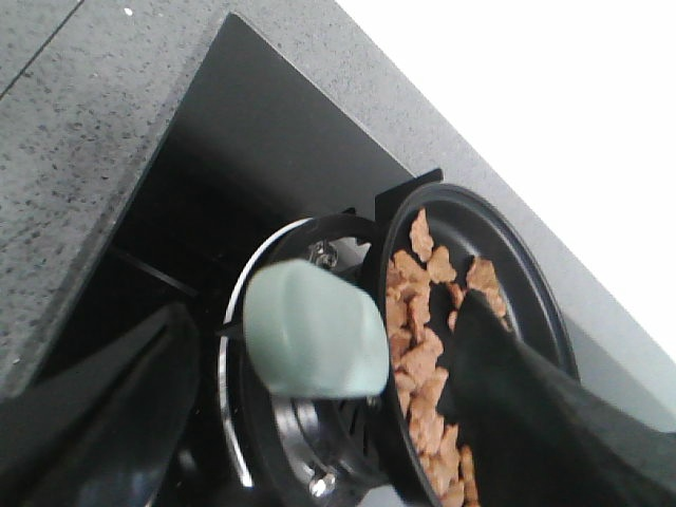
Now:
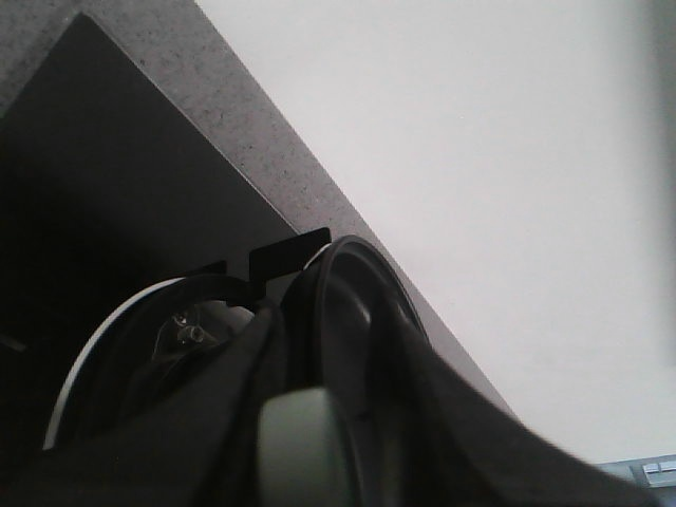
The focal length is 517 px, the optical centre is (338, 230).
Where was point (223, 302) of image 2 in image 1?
[354, 239]
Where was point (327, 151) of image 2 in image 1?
[453, 106]
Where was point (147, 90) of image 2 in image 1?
[284, 68]
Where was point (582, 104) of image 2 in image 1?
out of view
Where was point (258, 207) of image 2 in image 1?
[383, 161]
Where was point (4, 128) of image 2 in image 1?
[184, 107]
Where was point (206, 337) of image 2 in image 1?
[337, 263]
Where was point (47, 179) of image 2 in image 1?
[214, 143]
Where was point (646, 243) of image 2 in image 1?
out of view
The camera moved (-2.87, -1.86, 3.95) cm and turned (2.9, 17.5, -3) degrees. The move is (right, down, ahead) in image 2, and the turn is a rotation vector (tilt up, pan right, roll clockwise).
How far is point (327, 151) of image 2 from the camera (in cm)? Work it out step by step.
In image 1: (453, 106)
Lens distortion: small
Corrected for the turn = (453, 106) rotated by (-2.9, -17.5, 3) degrees = (298, 138)
Disparity in x = 298 - 327 = -29 px
Pixels from centre = 298 - 338 = -40 px
Depth = (focal length * move right - pixels from centre * move ahead) / disparity = (517 * (-2.87) - (-40) * 3.95) / (-29) = (-1483.79 - (-158)) / (-29) = -1325.79 / (-29) = 45.7 cm
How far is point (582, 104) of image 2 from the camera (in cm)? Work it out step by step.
In image 1: out of view, so can't triangulate
Estimated depth: about 39.3 cm
